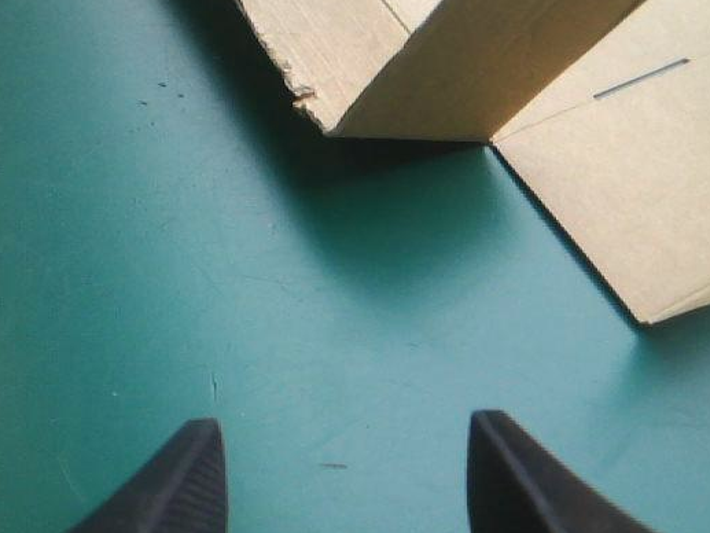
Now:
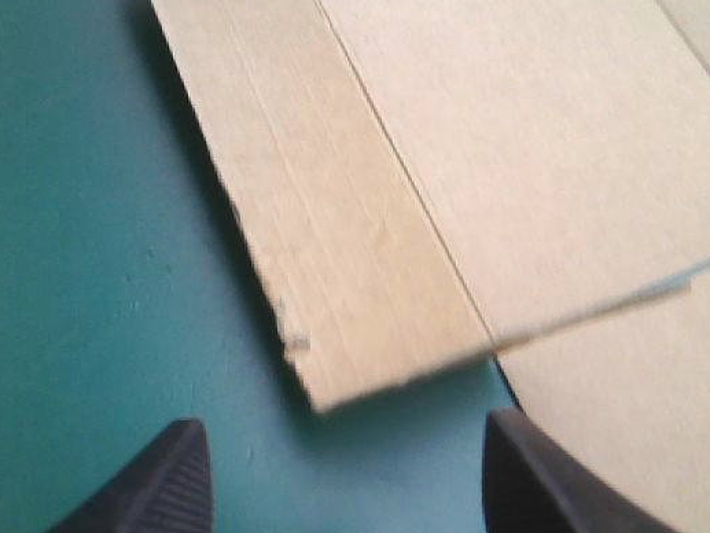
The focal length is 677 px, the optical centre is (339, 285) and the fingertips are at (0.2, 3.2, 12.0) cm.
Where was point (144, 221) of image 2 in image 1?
[132, 66]
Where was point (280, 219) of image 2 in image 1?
[279, 13]
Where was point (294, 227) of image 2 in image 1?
[292, 21]
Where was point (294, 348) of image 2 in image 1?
[303, 95]
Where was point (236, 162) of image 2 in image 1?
out of view
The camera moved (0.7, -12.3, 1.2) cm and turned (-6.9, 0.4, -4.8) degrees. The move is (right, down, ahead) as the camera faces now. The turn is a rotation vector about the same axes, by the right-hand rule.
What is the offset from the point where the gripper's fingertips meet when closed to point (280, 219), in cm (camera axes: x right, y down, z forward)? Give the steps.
In image 1: (279, 13)
Lens distortion: small
With the camera's turn undone = (279, 13) rotated by (6.9, -0.4, 4.8) degrees = (298, -92)
Parallax in y = -92 - 219 = -311 px
Pixels from centre = -92 - 285 = -377 px
Depth = (focal length · move down - pixels from centre · move ahead) / parallax = (677 · (-12.3) - (-377) · 1.2) / (-311) = (-8327.1 - (-452.4)) / (-311) = -7874.7 / (-311) = 25.3 cm
Right of the camera = (x - centre x) · depth / focal length = (280 - 339) · 25.3 / 677 = -2.2 cm
Down from the camera = (y - centre y) · depth / focal length = (219 - 285) · 25.3 / 677 = -2.5 cm
From the fingertips = (right, down, depth) - fingertips = (-2.2, -2.5, 25.3) - (0.2, 3.2, 12.0) = (-2.4, -5.7, 13.3) cm
Would the fingertips close on that exact spot? no
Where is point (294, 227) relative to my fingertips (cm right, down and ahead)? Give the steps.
In image 1: (292, 21)
Lens distortion: small
With the camera's turn undone = (292, 21) rotated by (6.9, -0.4, 4.8) degrees = (312, -82)
Parallax in y = -82 - 227 = -309 px
Pixels from centre = -82 - 285 = -367 px
Depth = (focal length · move down - pixels from centre · move ahead) / parallax = (677 · (-12.3) - (-367) · 1.2) / (-309) = (-8327.1 - (-440.4)) / (-309) = -7886.7 / (-309) = 25.5 cm
Right of the camera = (x - centre x) · depth / focal length = (294 - 339) · 25.5 / 677 = -1.7 cm
Down from the camera = (y - centre y) · depth / focal length = (227 - 285) · 25.5 / 677 = -2.2 cm
From the fingertips = (right, down, depth) - fingertips = (-1.7, -2.2, 25.5) - (0.2, 3.2, 12.0) = (-1.9, -5.4, 13.5) cm
Would the fingertips close on that exact spot? no
